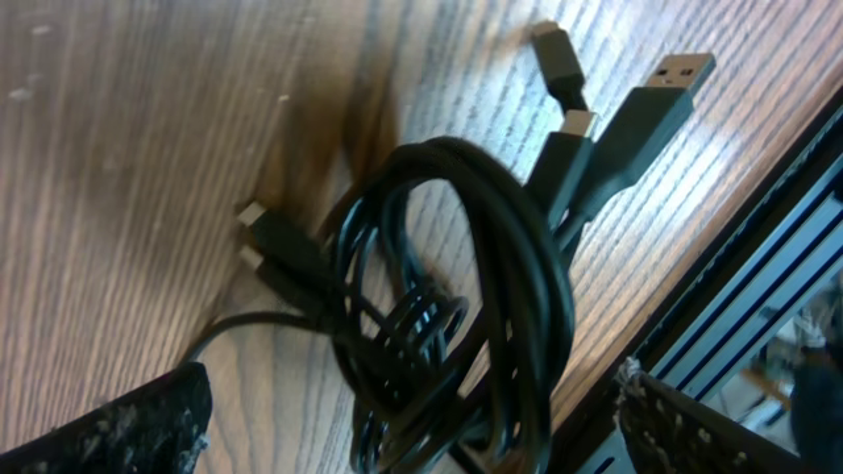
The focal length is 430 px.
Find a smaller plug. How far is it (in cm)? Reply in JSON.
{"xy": [560, 65], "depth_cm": 12.8}
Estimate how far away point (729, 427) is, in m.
0.067
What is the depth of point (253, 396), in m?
0.200
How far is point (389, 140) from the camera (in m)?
0.152
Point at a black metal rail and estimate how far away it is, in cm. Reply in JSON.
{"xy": [751, 263], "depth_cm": 19.9}
